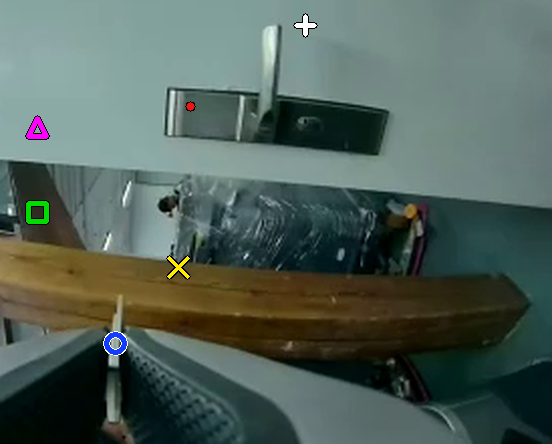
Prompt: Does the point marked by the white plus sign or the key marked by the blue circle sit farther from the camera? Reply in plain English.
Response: Given the point marked by the white plus sign and the key marked by the blue circle, the farther one from the lens is the point marked by the white plus sign.

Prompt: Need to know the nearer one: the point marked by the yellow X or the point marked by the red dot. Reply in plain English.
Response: Between the point marked by the yellow X and the point marked by the red dot, the one more in the foreground is the point marked by the red dot.

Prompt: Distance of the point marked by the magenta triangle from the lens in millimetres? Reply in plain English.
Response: The camera is separated from the point marked by the magenta triangle by 351 millimeters.

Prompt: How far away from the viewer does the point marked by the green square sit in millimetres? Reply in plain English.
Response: The photo places the point marked by the green square at a depth of 943 millimeters.

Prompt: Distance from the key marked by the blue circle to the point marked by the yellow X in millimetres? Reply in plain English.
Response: The key marked by the blue circle lies at a distance from the point marked by the yellow X of about 653 millimeters.

